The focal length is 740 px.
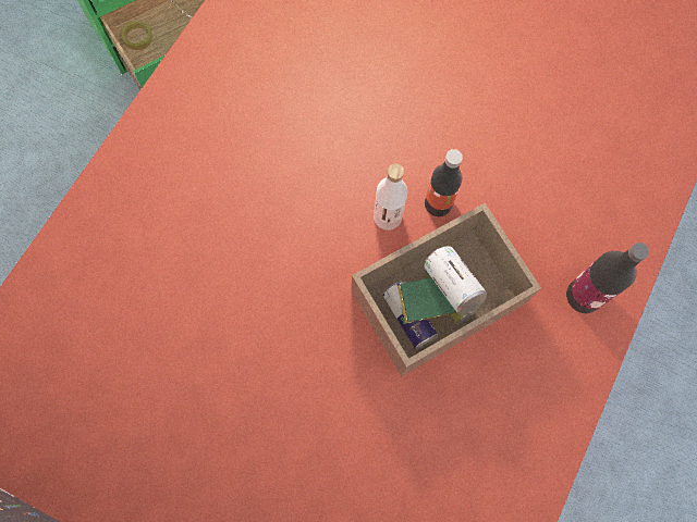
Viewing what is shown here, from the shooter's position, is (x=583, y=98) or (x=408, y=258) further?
(x=583, y=98)

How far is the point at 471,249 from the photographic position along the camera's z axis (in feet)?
5.004

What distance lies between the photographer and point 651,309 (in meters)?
2.406

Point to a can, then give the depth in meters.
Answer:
[413, 330], 1.424 meters

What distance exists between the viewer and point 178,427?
4.646 ft

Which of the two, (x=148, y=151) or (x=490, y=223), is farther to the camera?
(x=148, y=151)

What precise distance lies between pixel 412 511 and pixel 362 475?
114 mm

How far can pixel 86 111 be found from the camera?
259.7cm

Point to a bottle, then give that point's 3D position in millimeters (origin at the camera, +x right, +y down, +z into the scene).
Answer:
(606, 278), at (465, 32, 1305)

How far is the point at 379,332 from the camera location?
1.421 meters

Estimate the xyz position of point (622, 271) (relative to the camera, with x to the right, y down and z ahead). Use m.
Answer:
(0.483, 0.018, 1.274)

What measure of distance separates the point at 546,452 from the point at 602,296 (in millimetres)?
324

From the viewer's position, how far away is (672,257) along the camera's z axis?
246.2cm

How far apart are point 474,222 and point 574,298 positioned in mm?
253

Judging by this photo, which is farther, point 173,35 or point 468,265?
point 173,35

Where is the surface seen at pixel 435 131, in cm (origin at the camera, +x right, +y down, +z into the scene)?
(19.0, -28.6, 160.9)

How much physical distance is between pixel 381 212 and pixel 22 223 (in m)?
1.518

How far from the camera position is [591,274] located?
1346 mm

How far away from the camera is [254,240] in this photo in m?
1.529
